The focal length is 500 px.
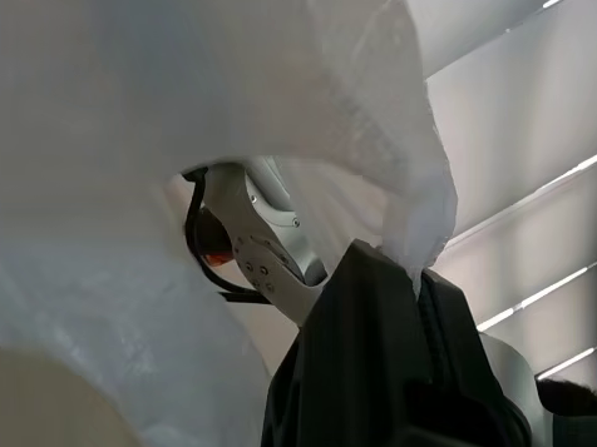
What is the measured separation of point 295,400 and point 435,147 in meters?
0.053

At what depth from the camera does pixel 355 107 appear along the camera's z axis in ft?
0.328

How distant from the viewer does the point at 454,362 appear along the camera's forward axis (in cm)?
6.8

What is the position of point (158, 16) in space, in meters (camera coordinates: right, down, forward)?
(-0.036, -0.054, 0.130)

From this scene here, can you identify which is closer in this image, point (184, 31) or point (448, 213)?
point (448, 213)

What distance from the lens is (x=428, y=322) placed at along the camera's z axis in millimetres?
72

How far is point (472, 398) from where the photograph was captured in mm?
60

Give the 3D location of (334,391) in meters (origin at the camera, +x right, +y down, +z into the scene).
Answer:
(0.005, 0.022, 0.065)

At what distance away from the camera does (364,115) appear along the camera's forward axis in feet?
0.321

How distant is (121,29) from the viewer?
0.134 metres

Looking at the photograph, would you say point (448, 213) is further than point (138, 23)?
No

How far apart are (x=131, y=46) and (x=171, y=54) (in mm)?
12

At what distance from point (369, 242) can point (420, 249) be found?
0.010 m

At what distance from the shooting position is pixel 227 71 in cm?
13.0

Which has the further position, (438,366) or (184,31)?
(184,31)

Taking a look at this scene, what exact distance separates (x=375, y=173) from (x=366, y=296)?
3.0cm

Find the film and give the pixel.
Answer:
(417, 237)

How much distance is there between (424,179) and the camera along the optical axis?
90 mm
